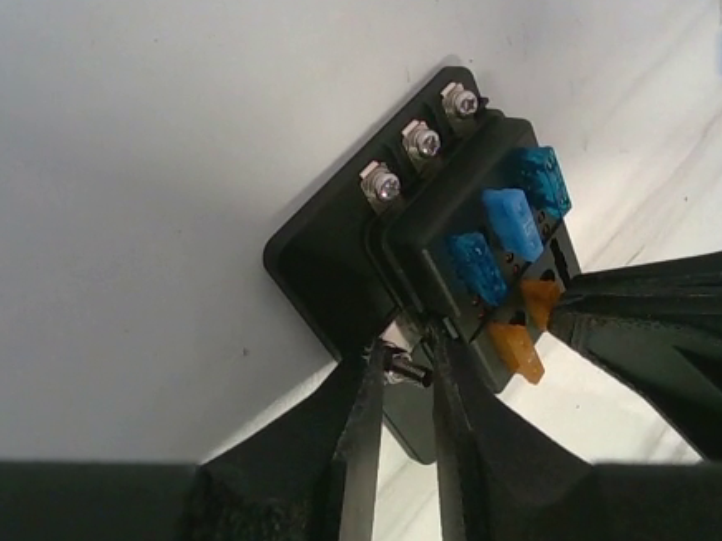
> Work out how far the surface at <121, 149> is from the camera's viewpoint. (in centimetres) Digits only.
10.5
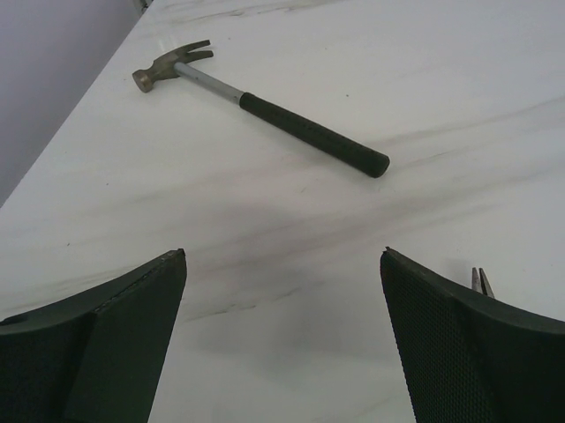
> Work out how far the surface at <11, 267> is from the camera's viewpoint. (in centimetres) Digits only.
24.0
